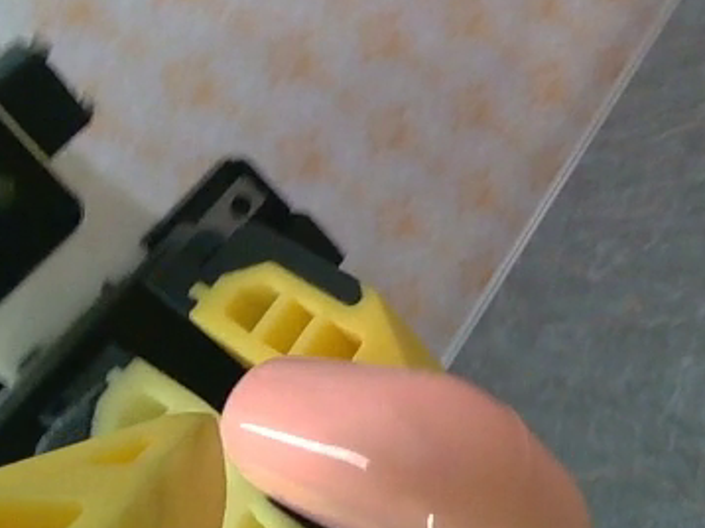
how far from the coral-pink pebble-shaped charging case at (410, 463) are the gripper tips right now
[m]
Approx. 0.013 m
